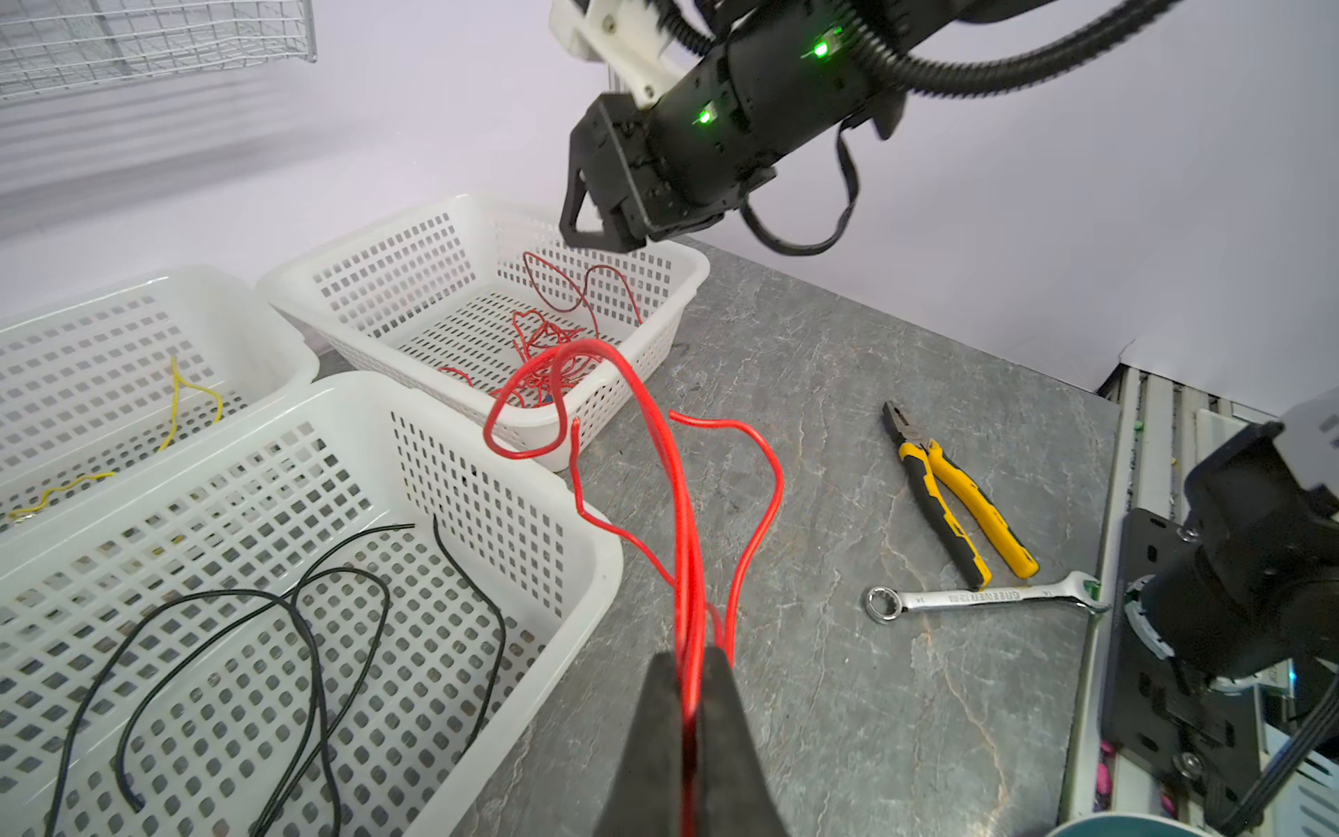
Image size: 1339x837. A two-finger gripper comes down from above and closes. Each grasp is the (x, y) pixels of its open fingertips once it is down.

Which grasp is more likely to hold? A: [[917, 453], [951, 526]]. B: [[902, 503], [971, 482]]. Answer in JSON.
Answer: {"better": "B", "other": "too_narrow"}

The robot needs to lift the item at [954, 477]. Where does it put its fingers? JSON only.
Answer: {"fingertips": [[889, 502], [969, 469]]}

